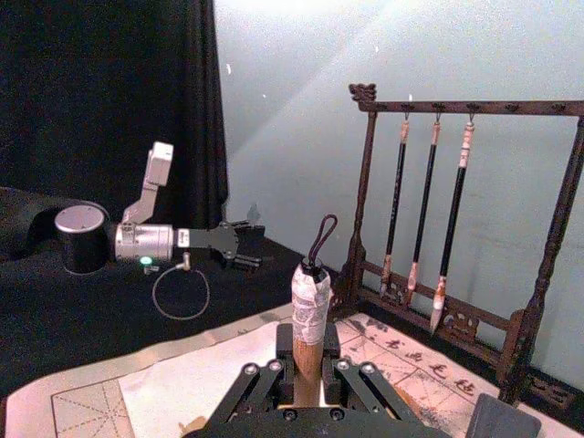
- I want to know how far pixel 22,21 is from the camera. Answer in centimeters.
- About 82.5 cm
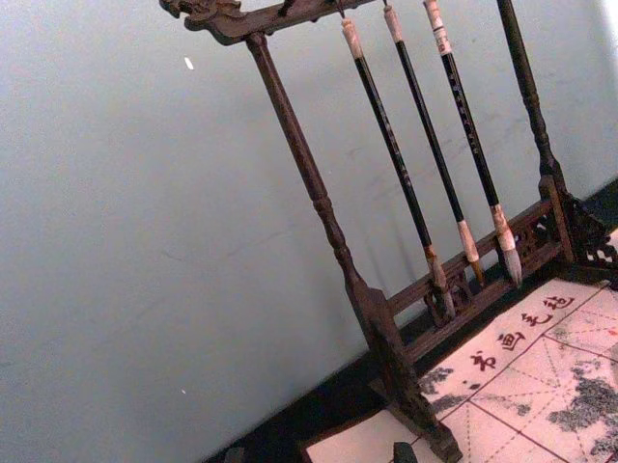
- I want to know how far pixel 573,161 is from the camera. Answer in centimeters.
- About 50.4 cm
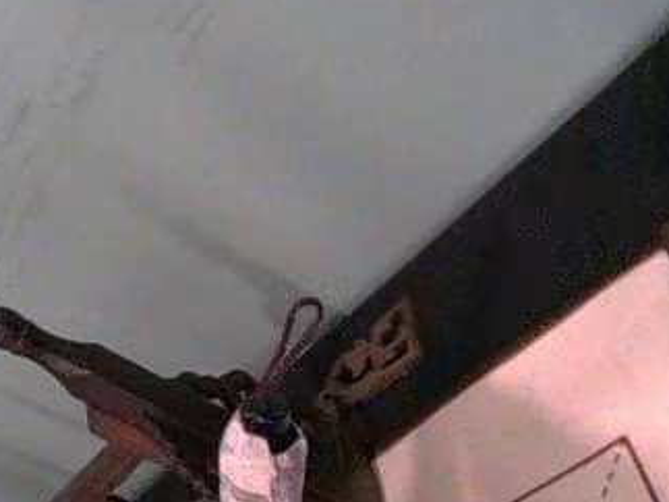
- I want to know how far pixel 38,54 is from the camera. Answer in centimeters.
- About 31.5 cm
